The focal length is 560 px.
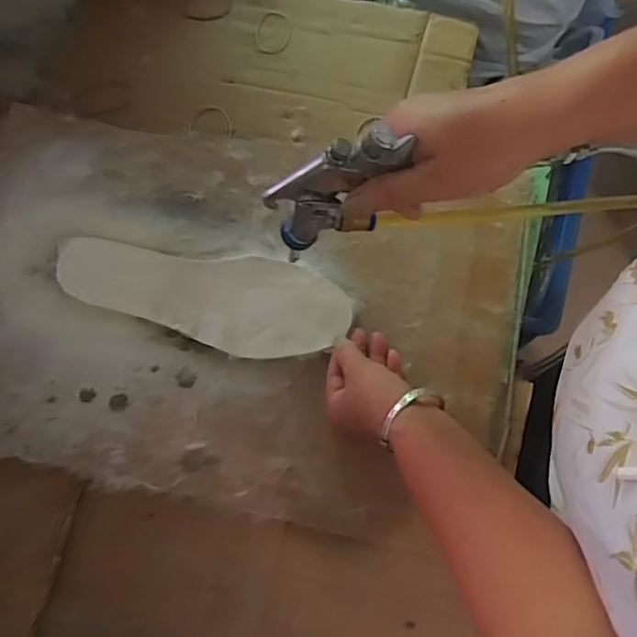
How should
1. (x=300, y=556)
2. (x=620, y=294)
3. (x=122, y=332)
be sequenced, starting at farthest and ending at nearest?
(x=122, y=332)
(x=300, y=556)
(x=620, y=294)

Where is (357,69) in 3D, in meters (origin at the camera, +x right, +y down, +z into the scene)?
(0.043, -0.274, 0.617)

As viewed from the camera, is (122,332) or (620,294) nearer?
(620,294)

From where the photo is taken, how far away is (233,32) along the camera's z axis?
64.2 centimetres

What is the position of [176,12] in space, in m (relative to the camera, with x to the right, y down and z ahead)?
(-0.166, -0.358, 0.658)

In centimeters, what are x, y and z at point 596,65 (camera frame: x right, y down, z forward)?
(14.4, -13.2, 29.3)

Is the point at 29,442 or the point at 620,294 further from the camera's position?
the point at 29,442

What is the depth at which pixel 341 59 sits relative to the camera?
623 mm

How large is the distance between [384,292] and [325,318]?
0.214ft

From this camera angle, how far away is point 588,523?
0.26m

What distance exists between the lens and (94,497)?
510 mm

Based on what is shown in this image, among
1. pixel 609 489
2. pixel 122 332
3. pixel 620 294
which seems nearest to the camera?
pixel 609 489

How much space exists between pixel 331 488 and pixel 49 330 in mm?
312

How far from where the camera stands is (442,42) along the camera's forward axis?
2.024 ft

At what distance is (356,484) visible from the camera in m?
0.51

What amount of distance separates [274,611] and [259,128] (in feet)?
1.57

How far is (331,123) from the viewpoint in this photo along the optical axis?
23.58 inches

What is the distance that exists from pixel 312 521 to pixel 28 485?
26.4 cm

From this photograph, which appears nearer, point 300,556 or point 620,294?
point 620,294

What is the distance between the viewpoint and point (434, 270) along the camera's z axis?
55.2 centimetres

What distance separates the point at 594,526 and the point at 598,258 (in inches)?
20.77

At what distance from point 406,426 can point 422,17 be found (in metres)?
0.47

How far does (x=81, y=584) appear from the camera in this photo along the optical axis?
0.50 m
